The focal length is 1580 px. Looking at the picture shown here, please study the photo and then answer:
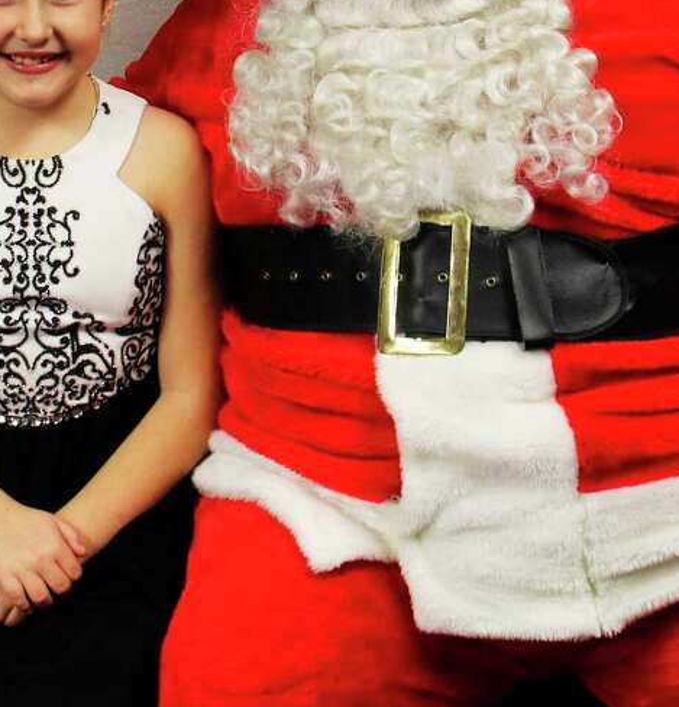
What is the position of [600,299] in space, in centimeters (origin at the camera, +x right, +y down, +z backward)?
(26, -5, -160)

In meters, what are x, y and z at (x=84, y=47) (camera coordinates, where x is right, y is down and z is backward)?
(-0.26, -0.31, -1.60)

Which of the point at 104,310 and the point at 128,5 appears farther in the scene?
the point at 128,5

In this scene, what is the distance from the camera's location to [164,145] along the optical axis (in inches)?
67.6

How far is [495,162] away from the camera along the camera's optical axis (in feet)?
5.19

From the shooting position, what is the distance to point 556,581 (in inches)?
60.6

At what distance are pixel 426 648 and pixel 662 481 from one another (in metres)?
0.29

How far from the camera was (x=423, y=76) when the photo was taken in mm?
1602

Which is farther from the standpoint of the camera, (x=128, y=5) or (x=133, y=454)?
(x=128, y=5)

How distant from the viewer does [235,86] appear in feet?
5.70

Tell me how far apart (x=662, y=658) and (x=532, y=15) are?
66cm

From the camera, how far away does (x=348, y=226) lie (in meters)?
1.63

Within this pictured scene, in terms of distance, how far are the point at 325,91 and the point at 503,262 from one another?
0.84 ft

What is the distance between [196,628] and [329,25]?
0.64 m

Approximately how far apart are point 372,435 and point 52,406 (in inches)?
14.4

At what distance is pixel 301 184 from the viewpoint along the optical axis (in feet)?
5.40

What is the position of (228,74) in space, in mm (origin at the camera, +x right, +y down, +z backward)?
(-126, -314, -1769)

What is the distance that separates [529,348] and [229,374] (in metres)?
0.37

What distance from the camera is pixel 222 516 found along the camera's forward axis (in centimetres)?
169

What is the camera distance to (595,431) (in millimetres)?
1550
